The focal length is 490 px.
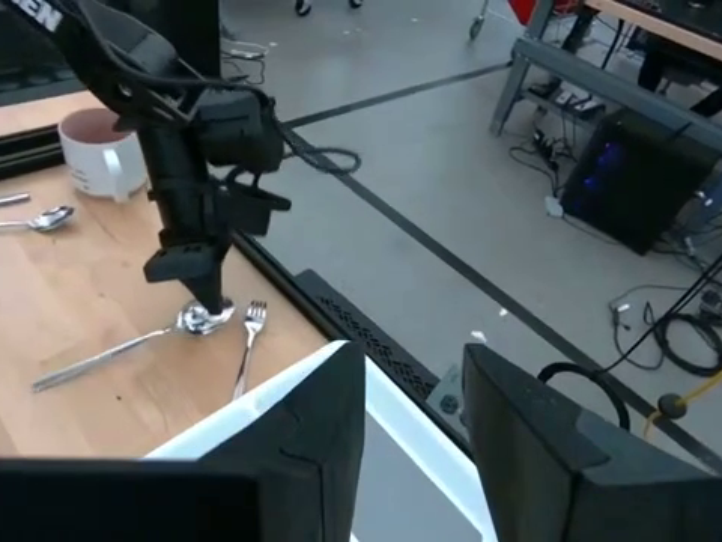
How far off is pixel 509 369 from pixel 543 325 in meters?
1.86

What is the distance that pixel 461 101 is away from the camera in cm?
308.4

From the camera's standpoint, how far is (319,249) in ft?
6.31

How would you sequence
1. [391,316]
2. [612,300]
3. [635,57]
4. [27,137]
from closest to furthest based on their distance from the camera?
1. [27,137]
2. [391,316]
3. [612,300]
4. [635,57]

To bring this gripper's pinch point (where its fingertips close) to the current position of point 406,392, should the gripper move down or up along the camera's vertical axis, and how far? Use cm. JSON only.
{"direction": "down", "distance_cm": 10.9}

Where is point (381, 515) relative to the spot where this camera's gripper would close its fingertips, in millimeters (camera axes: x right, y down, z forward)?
(7, 201, 326)

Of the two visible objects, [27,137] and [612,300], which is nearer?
[27,137]

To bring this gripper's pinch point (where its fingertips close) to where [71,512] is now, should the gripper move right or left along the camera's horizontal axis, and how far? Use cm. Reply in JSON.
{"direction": "left", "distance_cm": 3.3}

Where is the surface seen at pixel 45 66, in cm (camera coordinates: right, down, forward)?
(-135.9, -87.9, 209.4)

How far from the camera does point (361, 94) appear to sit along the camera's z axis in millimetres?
2904

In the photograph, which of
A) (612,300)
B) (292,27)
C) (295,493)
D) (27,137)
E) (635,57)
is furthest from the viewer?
(292,27)

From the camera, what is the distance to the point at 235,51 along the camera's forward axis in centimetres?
296.6

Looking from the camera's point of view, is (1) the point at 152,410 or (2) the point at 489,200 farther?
(2) the point at 489,200

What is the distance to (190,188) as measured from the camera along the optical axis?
0.47 meters

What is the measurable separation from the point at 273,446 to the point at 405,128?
9.143ft

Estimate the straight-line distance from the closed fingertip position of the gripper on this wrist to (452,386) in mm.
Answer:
756

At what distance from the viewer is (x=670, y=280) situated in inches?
84.49

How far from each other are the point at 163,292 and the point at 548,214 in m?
2.15

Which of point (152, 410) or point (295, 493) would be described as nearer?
point (295, 493)

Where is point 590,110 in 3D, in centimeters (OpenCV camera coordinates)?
(124.3, -86.8, 260.9)

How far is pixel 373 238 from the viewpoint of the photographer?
2.02 m

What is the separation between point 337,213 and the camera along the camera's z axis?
2092 mm

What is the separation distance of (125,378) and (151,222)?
0.24 meters

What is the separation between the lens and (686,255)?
7.477 feet

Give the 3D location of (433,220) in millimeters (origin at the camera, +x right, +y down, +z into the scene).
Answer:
(326, -225, 2171)

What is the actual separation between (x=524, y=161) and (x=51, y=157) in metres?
2.45

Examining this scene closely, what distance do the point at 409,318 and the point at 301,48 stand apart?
2275 mm
